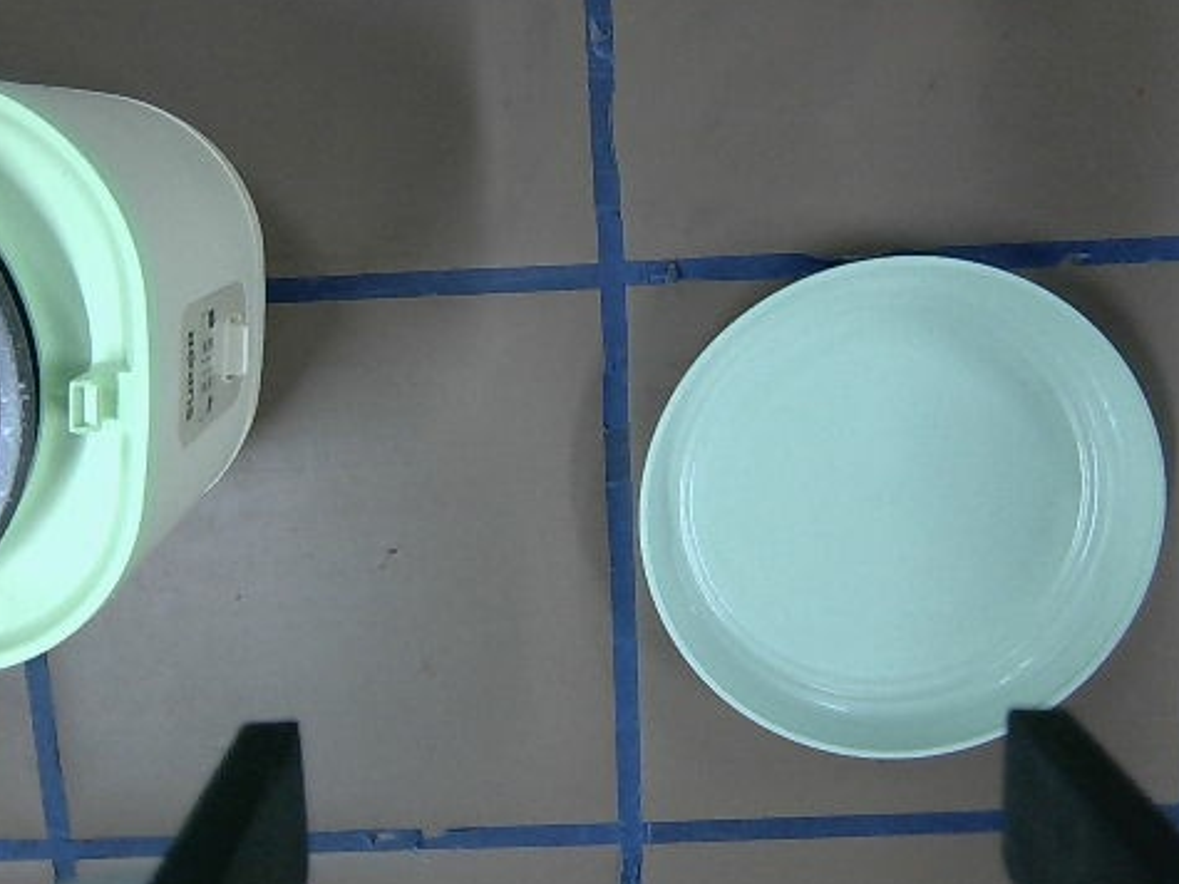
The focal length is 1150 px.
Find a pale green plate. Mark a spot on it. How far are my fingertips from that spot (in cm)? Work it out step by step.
Where the fingertips would meet: at (648, 746), depth ≈ 16.0 cm
Pale green plate: at (899, 510), depth ≈ 45.7 cm
Ahead = object depth - fingertip depth = 45.7 - 16.0 = 29.7 cm
Right of the fingertips ≈ 12.0 cm
Down from the fingertips ≈ 1.8 cm
Distance = √(ahead² + right² + down²) = √(29.7² + 12.0² + 1.8²) = 32.1 cm
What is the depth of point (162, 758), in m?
0.489
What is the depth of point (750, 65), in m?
0.436
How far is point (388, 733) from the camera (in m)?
0.485
